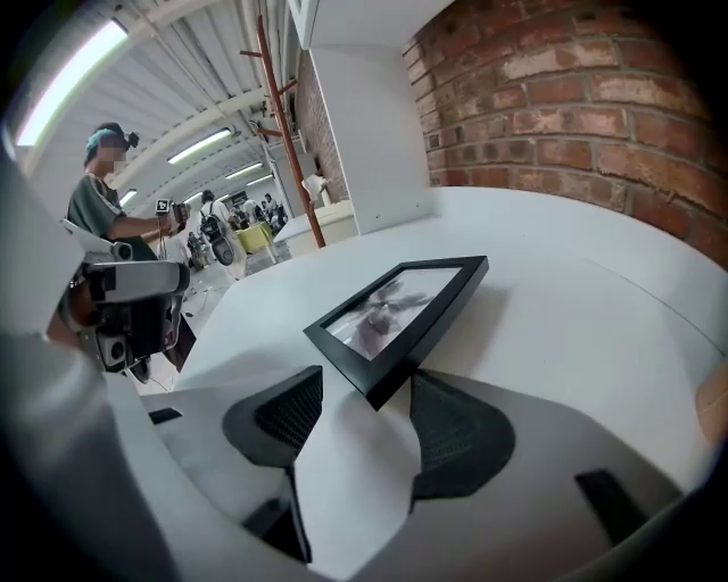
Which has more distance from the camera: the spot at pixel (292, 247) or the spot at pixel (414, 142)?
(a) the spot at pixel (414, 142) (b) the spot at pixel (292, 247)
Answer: (b) the spot at pixel (292, 247)
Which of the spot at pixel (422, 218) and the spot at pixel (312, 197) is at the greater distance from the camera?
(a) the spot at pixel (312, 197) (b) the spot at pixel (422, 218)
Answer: (a) the spot at pixel (312, 197)
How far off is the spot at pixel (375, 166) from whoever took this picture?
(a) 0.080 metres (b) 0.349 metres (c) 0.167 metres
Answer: (b) 0.349 metres
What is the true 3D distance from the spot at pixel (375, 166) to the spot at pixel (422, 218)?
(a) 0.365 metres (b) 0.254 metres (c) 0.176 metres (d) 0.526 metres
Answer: (c) 0.176 metres
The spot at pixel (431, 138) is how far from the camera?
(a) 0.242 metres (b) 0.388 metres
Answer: (b) 0.388 metres
